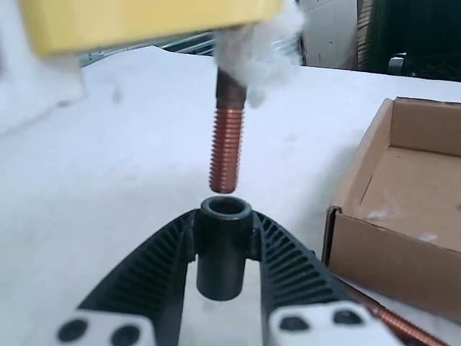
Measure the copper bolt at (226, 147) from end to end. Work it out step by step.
Actual span ≈ 3.5 cm
Edge pixels: (223, 193), (232, 78)
Apparent span = √((232 − 223)² + (193 − 78)²) = 115 px
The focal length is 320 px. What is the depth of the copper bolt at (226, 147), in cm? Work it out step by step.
Distance from the camera = focal length × actual span ÷ apparent span = 320 × 3.5 ÷ 115 = 9.7 cm
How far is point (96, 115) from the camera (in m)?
0.40
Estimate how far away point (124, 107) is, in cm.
41.5
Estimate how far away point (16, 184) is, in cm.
28.0
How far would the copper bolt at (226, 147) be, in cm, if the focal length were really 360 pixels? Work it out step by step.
Distance from the camera = focal length × actual span ÷ apparent span = 360 × 3.5 ÷ 115 = 11.0 cm
